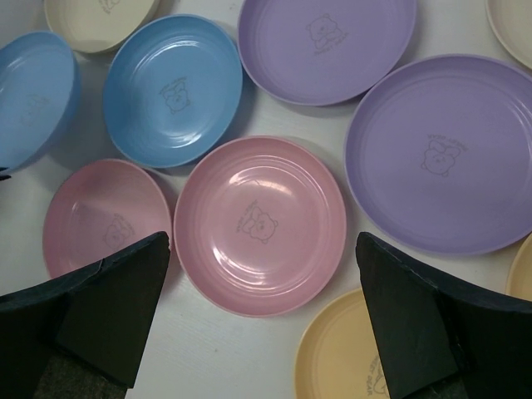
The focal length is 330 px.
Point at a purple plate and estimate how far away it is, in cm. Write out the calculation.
Pixel: (438, 164)
Edges: (438, 56), (438, 252)
Size in pixels = 252 - 56 = 196 px
Real size ≈ 19.9 cm
Distance from the camera = focal length · real size / size in pixels = 330 · 19.9 / 196 = 33.5 cm
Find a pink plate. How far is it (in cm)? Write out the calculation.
Pixel: (259, 220)
Edges: (260, 137), (260, 316)
Size in pixels = 316 - 137 = 179 px
Real size ≈ 19.9 cm
Distance from the camera = focal length · real size / size in pixels = 330 · 19.9 / 179 = 36.7 cm
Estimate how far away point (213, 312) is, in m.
0.387
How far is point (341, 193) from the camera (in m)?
0.360
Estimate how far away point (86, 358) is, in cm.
8.5
